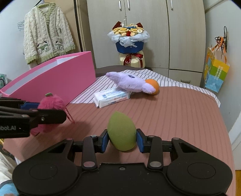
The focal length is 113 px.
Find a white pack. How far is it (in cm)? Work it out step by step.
Pixel: (111, 96)
Edge pixels: (94, 101), (127, 91)
Apparent size = sqrt((127 - 94)^2 + (101 - 91)^2) = 34 px
Real size: about 8.4 cm
Depth = focal length * real size / apparent size = 113 * 8.4 / 34 = 27.9 cm
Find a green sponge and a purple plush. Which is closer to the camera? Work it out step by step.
Green sponge: at (122, 133), depth: about 12.8 cm
Purple plush: at (131, 82), depth: about 24.4 cm
Comparison: 12.8 < 24.4
Closer to the camera: green sponge
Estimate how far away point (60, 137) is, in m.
0.192
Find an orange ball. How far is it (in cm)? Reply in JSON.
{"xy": [153, 84], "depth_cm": 26.2}
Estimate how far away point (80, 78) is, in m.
0.318
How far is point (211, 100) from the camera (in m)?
0.255
